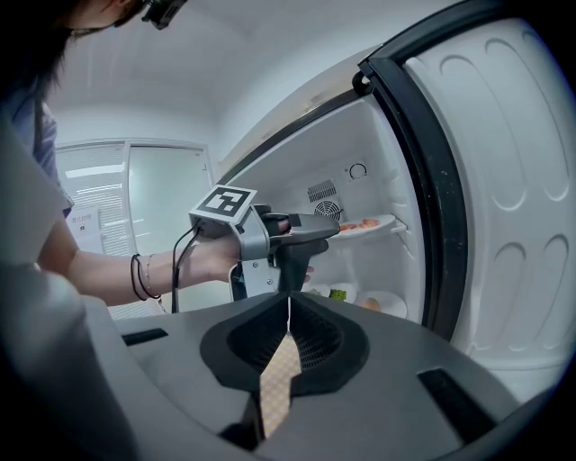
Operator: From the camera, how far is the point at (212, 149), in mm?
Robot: 1755 mm.
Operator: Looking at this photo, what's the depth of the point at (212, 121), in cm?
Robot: 179.4 cm.
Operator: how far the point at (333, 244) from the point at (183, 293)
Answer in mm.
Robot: 1615 mm.
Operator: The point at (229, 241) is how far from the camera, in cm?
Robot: 15.4 cm.
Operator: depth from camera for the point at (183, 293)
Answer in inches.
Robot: 45.9 in.
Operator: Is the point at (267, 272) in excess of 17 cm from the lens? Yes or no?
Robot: No.
